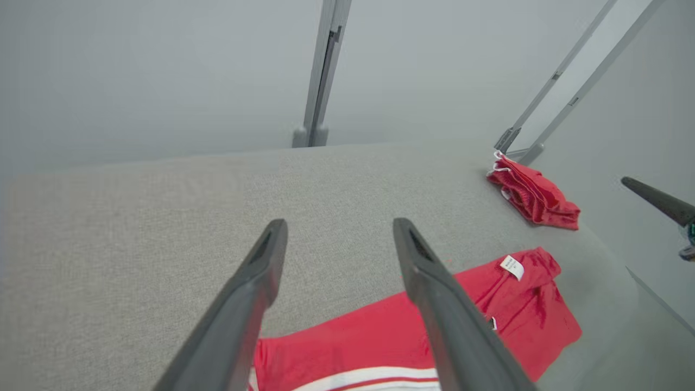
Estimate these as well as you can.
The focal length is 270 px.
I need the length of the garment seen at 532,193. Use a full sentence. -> The longest side of the garment seen at 532,193 is approximately 19.0 cm.
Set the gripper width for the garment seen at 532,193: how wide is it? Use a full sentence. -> To fit around the garment seen at 532,193, the fingers should spread 7.9 cm.
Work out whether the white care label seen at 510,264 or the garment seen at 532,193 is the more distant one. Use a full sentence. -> Between the white care label seen at 510,264 and the garment seen at 532,193, the greater distance from the camera belongs to the garment.
